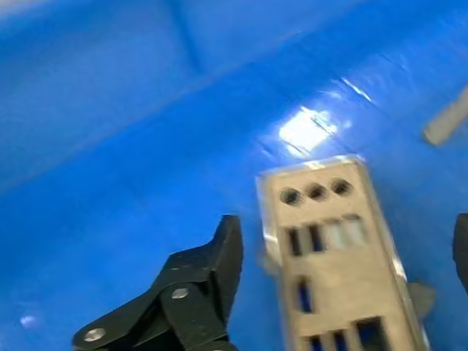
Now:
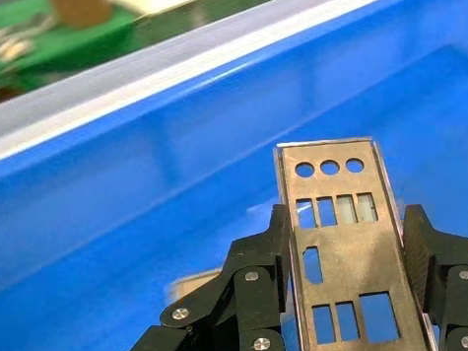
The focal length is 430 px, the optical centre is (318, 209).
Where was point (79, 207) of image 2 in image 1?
[82, 102]
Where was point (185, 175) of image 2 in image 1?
[210, 69]
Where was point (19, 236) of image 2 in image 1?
[13, 135]
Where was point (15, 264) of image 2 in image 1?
[15, 173]
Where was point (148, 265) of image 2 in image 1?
[169, 174]
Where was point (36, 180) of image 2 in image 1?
[20, 57]
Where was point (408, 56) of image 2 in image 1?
out of view
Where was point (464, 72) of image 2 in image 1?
out of view
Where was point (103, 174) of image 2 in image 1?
[107, 56]
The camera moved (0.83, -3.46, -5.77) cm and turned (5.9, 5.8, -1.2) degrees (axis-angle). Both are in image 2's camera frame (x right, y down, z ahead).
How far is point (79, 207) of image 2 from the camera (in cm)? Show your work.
Same point in image 1: (82, 102)
Lens distortion: small
With the camera's turn undone = (82, 102) rotated by (-5.9, -5.8, 1.2) degrees = (30, 137)
Disparity in y = 137 - 207 = -70 px
Pixels from centre = 137 - 209 = -72 px
Depth = (focal length * move down - pixels from centre * move ahead) / disparity = (430 * (-3.46) - (-72) * (-5.77)) / (-70) = (-1487.8 - 415.44) / (-70) = -1903.24 / (-70) = 27.2 cm
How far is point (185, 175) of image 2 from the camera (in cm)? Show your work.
Same point in image 1: (210, 69)
Lens distortion: small
With the camera's turn undone = (210, 69) rotated by (-5.9, -5.8, 1.2) degrees = (169, 110)
Disparity in y = 110 - 175 = -65 px
Pixels from centre = 110 - 209 = -99 px
Depth = (focal length * move down - pixels from centre * move ahead) / disparity = (430 * (-3.46) - (-99) * (-5.77)) / (-65) = (-1487.8 - 571.23) / (-65) = -2059.03 / (-65) = 31.7 cm
